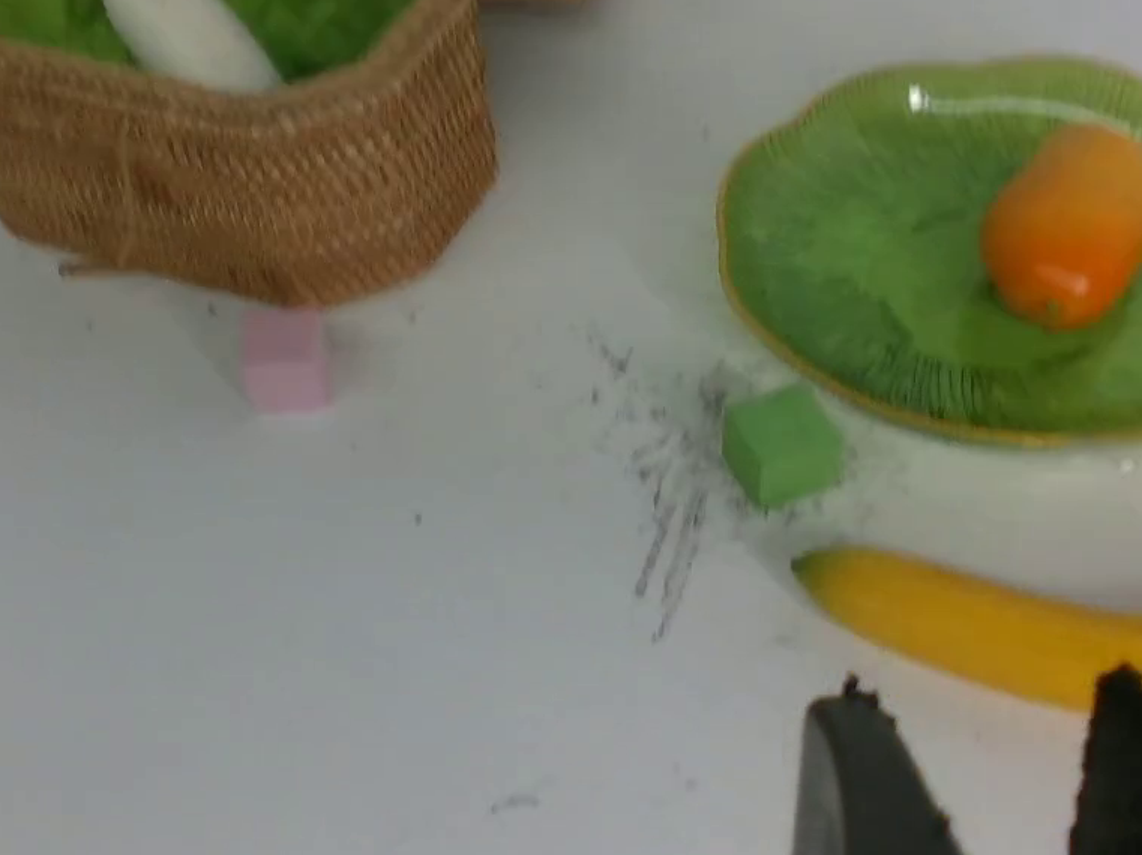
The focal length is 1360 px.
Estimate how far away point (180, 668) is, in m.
0.54
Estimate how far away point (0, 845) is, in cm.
50.3
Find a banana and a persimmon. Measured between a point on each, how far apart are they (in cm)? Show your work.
Banana: pixel (1031, 647), depth ≈ 46.6 cm
Persimmon: pixel (1072, 222), depth ≈ 55.5 cm
Offset in the image plane ≈ 17.0 cm
Depth offset = 55.5 - 46.6 = 8.9 cm
Distance = sqrt(offset in the image plane^2 + depth offset^2) = sqrt(17.0^2 + 8.9^2) = 19.2 cm
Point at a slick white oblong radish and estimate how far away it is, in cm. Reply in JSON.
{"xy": [191, 42], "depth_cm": 63.4}
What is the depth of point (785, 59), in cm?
74.3
